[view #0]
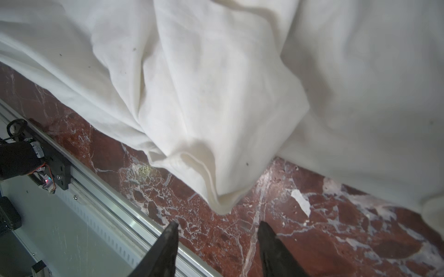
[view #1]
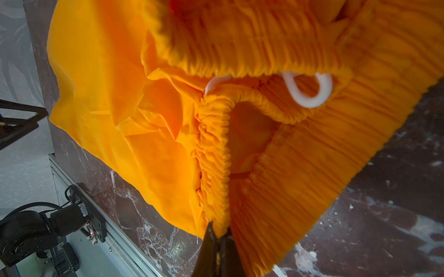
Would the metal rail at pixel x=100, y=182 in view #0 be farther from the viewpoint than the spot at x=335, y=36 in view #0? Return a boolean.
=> True
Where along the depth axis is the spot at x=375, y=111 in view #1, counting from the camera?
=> 7.8 centimetres
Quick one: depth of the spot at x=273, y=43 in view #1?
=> 5.8 centimetres
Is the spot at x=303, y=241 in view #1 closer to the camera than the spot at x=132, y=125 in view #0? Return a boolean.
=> True
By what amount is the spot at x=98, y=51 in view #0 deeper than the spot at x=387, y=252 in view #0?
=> 5.1 centimetres
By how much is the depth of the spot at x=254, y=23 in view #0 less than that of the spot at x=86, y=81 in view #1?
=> 16.9 centimetres
